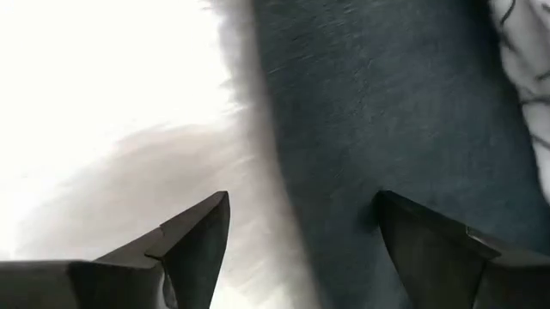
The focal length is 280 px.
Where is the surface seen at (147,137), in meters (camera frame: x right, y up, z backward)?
(-0.054, 0.008, -0.114)

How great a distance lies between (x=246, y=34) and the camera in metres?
0.120

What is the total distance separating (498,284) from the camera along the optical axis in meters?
0.054

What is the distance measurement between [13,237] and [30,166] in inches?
1.02

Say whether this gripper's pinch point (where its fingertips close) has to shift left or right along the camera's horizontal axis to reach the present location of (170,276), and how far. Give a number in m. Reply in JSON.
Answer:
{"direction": "left", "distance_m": 0.034}

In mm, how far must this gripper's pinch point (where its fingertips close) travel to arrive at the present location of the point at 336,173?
19

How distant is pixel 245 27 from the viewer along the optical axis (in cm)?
11.9

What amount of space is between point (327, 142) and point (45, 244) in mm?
114

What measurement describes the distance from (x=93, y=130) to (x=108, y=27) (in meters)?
0.039

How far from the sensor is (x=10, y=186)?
0.095 meters

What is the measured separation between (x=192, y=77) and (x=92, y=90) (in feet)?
0.123

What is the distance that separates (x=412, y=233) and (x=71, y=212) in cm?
12.0

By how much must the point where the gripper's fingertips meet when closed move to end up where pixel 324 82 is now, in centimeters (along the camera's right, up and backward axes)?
(0.9, 4.9, -0.3)

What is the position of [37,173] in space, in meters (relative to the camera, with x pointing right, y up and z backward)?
(-0.085, -0.006, -0.098)

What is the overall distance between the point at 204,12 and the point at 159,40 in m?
0.022

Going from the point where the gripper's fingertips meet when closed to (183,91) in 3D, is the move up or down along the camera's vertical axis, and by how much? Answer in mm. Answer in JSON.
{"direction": "up", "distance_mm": 47}

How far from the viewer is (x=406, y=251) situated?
0.281ft

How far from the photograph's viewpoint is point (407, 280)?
0.086 meters

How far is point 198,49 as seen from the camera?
0.382 ft

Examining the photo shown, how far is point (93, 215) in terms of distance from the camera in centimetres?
10.7

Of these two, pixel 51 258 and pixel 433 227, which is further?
pixel 51 258

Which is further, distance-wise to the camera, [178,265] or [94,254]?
[94,254]

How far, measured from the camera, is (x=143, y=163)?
0.114 meters

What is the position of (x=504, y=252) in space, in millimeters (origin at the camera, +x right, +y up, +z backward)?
(50, -21, -60)

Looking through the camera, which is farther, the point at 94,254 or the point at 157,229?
the point at 94,254
